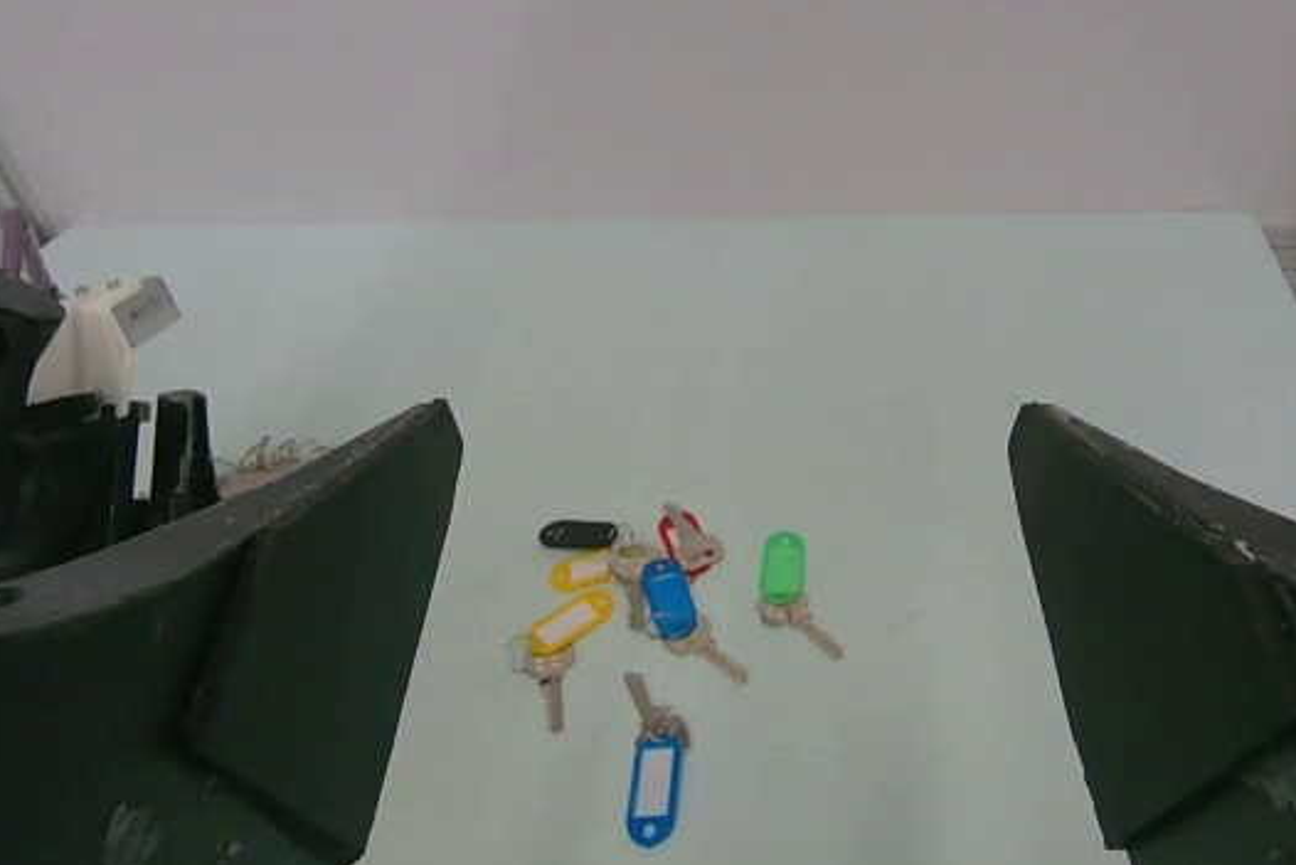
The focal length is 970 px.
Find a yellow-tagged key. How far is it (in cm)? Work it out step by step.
Position in the image: (590, 609)
Edge pixels: (530, 649), (608, 597)
Size in the image = √((608 - 530)² + (649 - 597)²) = 94 px
Physical size ≈ 4.7 cm
Distance = focal length × physical size / size in the image = 970 × 4.7 / 94 = 48.5 cm
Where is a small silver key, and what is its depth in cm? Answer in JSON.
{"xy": [698, 641], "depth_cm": 48.0}
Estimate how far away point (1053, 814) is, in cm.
39.5
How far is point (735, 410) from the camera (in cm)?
61.9
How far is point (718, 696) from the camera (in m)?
0.456
